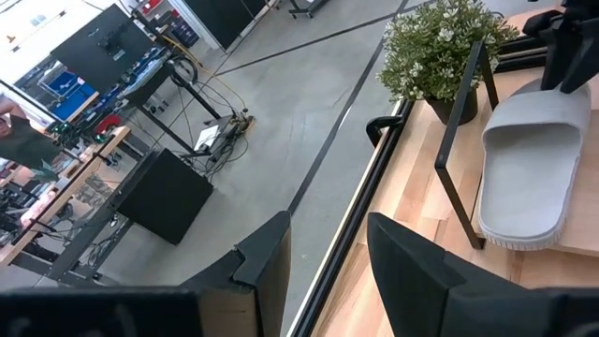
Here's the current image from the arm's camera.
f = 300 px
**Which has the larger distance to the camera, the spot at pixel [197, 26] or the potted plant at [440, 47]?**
My answer is the spot at pixel [197, 26].

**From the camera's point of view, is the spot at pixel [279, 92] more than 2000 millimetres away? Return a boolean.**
True

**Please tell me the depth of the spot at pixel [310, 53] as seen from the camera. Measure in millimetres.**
Somewhere near 3318 millimetres.

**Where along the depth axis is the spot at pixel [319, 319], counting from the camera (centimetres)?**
Around 46.4 centimetres.

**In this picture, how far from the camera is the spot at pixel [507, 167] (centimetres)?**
Looks like 36.5 centimetres.

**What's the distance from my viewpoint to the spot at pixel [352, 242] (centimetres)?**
Roughly 51.3 centimetres.

